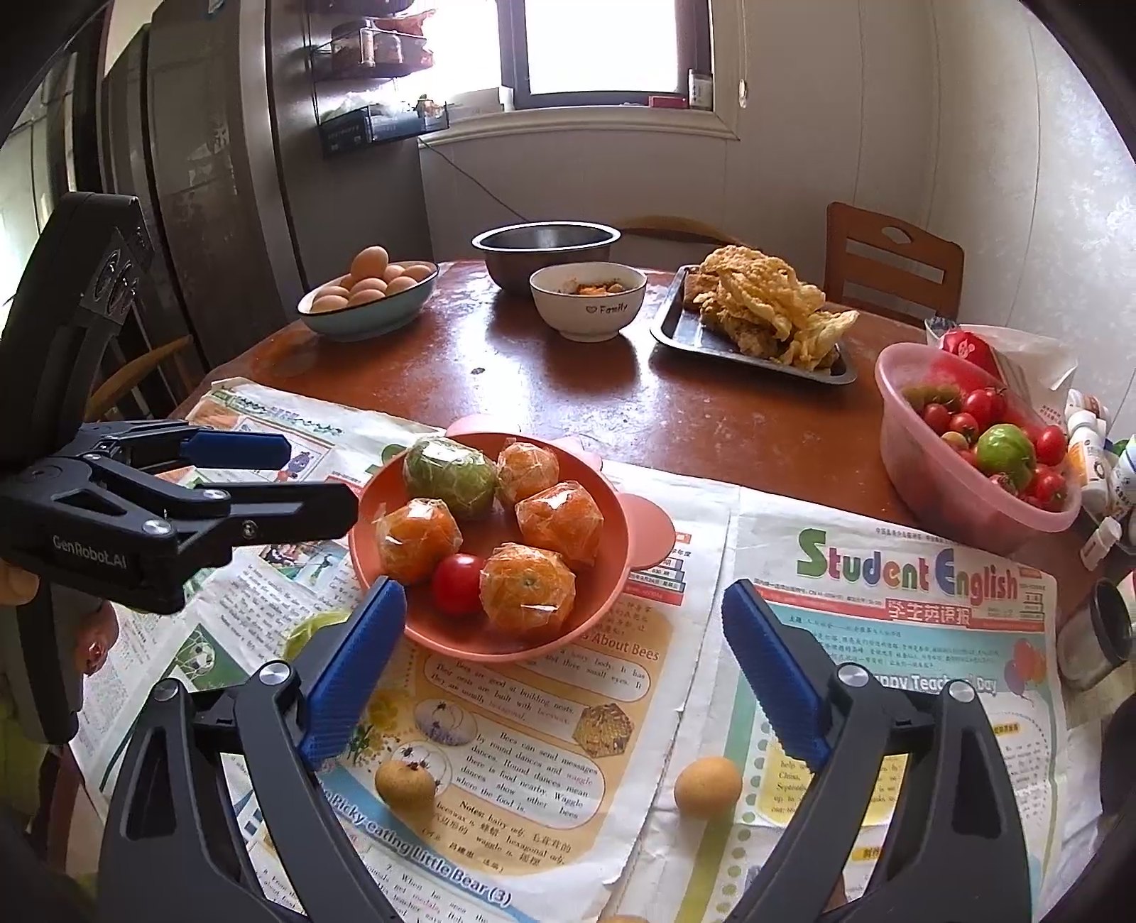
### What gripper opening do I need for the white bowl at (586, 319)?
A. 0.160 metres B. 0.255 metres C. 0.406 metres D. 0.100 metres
D. 0.100 metres

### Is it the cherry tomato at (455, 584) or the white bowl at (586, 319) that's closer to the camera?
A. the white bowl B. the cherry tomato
B. the cherry tomato

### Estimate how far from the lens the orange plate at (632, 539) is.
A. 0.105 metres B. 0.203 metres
B. 0.203 metres

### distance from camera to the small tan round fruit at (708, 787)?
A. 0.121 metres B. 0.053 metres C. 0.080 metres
A. 0.121 metres

